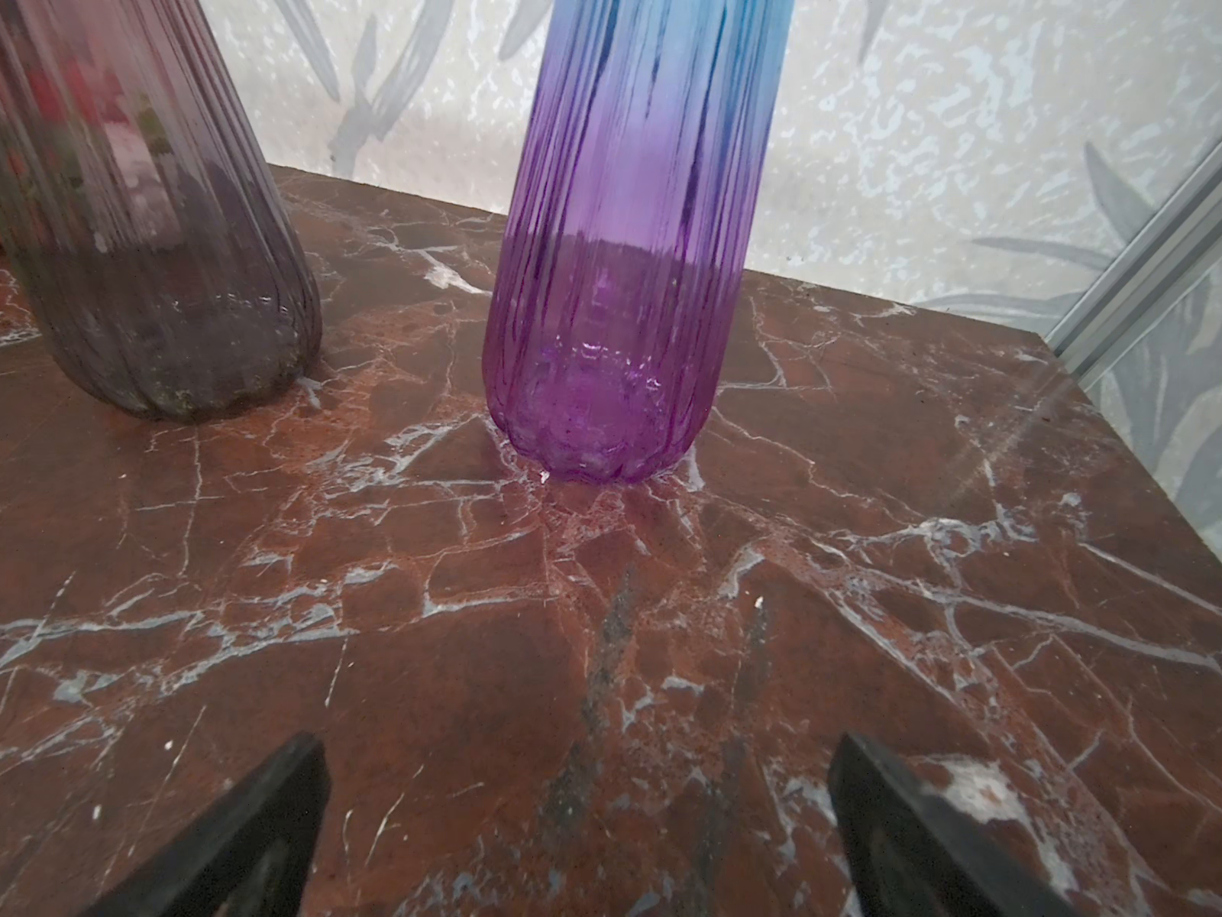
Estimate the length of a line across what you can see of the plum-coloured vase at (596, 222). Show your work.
Physical span: about 7.8 cm
Opposite edges: (511, 206), (745, 252)
Span in pixels = sqrt((745 - 511)^2 + (252 - 206)^2) = 238 px
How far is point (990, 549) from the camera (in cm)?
24.5
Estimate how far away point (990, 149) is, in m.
0.350
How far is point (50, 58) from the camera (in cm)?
14.5
